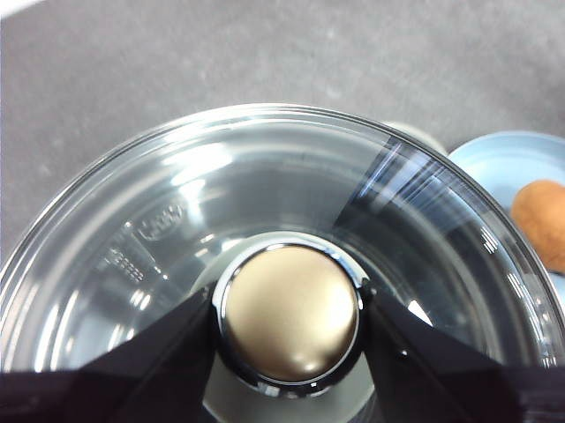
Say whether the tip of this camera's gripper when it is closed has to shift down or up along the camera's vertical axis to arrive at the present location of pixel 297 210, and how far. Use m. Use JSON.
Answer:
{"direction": "up", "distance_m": 0.028}

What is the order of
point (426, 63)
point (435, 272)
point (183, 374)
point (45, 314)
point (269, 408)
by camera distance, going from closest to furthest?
1. point (183, 374)
2. point (269, 408)
3. point (45, 314)
4. point (435, 272)
5. point (426, 63)

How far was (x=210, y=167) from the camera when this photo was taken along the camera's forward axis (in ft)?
0.650

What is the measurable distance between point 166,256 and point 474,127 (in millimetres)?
339

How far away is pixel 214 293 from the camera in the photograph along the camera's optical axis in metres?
0.117

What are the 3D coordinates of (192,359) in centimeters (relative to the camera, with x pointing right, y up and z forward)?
(-2.4, -3.6, 9.9)

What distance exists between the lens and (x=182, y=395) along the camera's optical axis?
0.093 metres

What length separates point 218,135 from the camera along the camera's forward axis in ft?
0.640

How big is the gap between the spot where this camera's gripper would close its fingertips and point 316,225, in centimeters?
8.0

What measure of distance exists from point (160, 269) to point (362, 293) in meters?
0.122

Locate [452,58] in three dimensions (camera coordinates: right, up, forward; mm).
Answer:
(183, 172, 451)

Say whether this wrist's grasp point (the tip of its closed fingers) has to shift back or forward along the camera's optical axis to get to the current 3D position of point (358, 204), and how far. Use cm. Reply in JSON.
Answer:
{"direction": "forward", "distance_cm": 6.8}

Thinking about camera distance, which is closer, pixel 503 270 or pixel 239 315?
pixel 239 315

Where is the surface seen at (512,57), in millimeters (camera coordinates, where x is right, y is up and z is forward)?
(250, 173, 450)

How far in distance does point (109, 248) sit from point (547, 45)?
51.3cm

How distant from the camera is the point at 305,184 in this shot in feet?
0.673

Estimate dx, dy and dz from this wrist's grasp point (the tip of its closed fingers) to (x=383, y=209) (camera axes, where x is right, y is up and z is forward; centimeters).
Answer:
(4.7, 2.8, 6.4)

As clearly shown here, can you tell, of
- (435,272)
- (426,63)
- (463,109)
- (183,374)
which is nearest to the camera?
(183,374)

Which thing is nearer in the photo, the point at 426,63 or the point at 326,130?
the point at 326,130

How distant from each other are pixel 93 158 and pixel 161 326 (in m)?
0.341

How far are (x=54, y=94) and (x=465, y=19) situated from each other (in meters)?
0.474

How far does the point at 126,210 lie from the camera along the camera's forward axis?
0.613ft

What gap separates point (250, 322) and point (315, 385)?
2.3 cm

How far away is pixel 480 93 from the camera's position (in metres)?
0.426

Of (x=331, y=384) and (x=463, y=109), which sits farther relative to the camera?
(x=463, y=109)

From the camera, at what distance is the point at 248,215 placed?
21.0 cm

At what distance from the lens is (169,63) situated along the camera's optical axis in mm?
447
